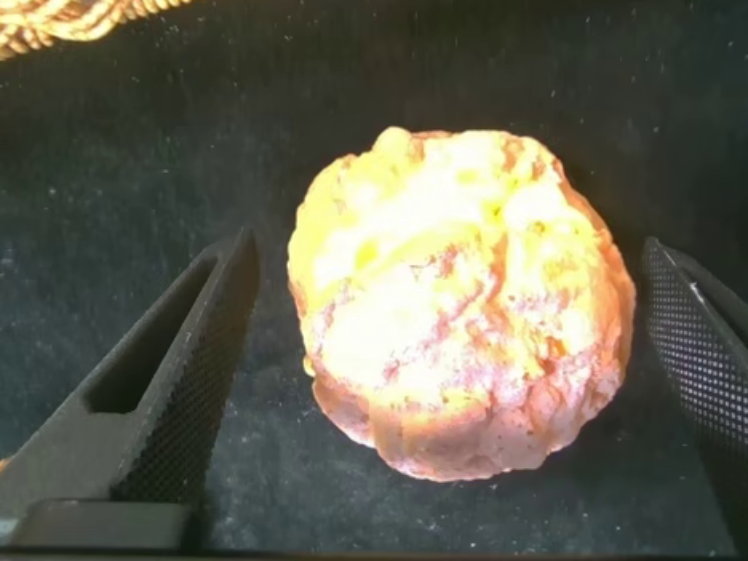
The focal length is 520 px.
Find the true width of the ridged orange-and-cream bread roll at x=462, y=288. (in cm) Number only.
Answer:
6.7
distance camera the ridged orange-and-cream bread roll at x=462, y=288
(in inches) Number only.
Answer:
3.5
